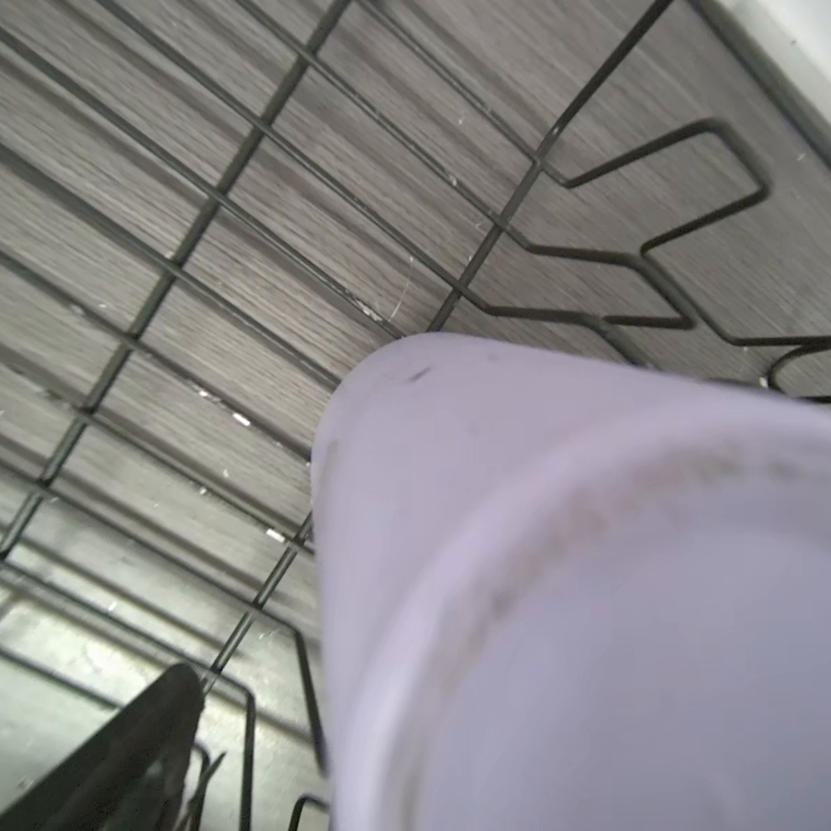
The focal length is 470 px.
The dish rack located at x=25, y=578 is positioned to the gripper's left.
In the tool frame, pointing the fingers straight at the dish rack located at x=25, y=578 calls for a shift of 5.8 in to the left and 1.3 in down.
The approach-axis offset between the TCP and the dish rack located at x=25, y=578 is 2.4 in.
